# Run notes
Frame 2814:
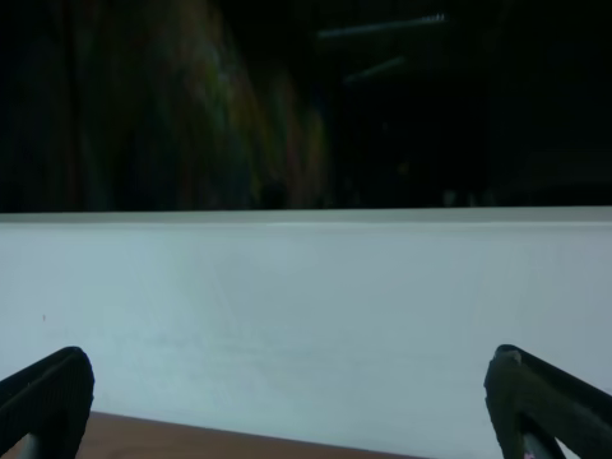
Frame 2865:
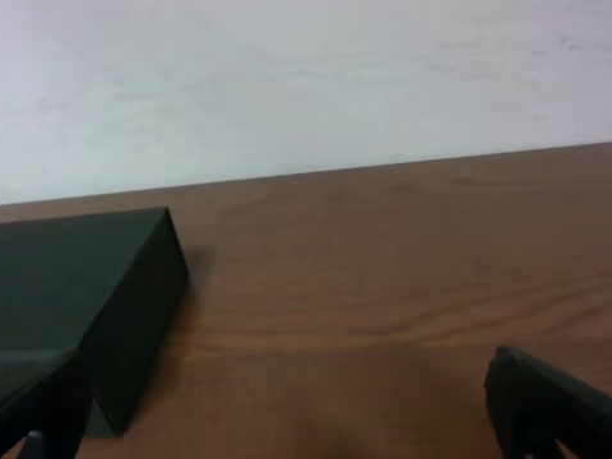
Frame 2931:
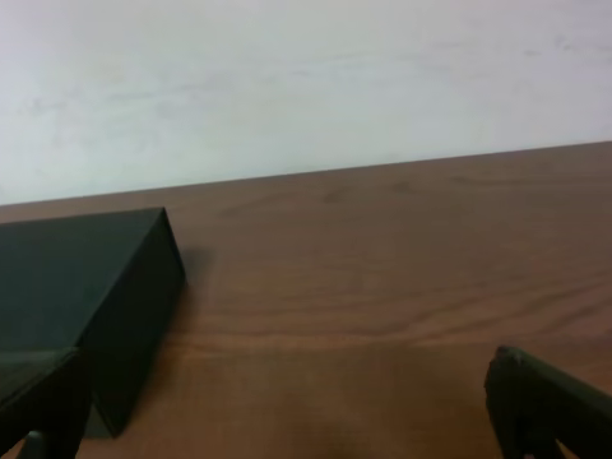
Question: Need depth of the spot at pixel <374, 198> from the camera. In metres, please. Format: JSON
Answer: {"estimate_m": 0.537}

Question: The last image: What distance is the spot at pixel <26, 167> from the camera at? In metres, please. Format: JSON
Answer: {"estimate_m": 0.635}

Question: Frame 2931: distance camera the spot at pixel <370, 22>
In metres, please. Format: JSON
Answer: {"estimate_m": 0.526}

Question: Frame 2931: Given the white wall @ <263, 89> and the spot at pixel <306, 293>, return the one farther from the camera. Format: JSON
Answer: {"estimate": "white wall @ <263, 89>"}

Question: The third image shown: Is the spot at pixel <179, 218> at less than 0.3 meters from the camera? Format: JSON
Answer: {"estimate": false}

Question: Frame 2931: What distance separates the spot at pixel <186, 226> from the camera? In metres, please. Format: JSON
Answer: {"estimate_m": 0.527}

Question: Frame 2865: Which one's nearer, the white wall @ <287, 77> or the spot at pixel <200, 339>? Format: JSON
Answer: {"estimate": "spot at pixel <200, 339>"}

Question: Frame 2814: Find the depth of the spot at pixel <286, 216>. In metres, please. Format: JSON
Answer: {"estimate_m": 0.692}

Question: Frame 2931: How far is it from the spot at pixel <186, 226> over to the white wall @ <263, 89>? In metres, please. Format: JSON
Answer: {"estimate_m": 0.216}

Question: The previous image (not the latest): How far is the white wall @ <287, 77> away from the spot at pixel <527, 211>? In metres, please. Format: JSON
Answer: {"estimate_m": 0.341}

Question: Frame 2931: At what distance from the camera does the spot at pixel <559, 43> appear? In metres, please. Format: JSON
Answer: {"estimate_m": 0.537}

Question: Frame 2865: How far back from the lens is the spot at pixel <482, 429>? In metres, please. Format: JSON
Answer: {"estimate_m": 0.260}

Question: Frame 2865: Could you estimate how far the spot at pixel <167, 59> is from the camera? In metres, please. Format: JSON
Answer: {"estimate_m": 0.551}

